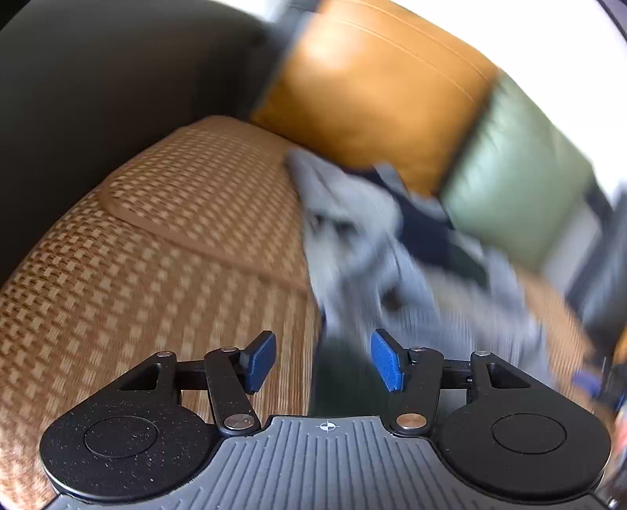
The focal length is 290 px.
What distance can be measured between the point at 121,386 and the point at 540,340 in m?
0.528

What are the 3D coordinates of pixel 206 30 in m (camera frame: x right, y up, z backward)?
(-0.199, 0.389, -0.330)

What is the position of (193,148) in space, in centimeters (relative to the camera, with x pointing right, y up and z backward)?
(-18.5, 16.5, -35.0)

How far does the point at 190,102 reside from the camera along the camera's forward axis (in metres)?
0.399

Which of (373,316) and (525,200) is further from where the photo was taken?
(525,200)

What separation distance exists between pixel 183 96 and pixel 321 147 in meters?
0.305

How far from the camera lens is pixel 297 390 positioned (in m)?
0.194

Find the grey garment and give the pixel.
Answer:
[353,235]

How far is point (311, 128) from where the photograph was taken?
0.562m

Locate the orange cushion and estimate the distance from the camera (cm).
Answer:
(372,90), 49.8 cm

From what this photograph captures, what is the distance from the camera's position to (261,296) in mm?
236

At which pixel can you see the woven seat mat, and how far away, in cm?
[156,255], 21.3 cm

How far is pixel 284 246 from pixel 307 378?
13.6cm

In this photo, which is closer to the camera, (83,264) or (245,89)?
(83,264)

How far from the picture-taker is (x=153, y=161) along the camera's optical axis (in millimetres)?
294

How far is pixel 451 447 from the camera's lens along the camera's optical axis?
49 millimetres

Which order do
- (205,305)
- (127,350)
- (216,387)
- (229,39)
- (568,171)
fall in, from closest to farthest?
(216,387), (127,350), (205,305), (229,39), (568,171)

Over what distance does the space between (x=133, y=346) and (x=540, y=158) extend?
0.797m

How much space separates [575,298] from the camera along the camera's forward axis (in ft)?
2.463

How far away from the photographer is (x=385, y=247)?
1.063 ft
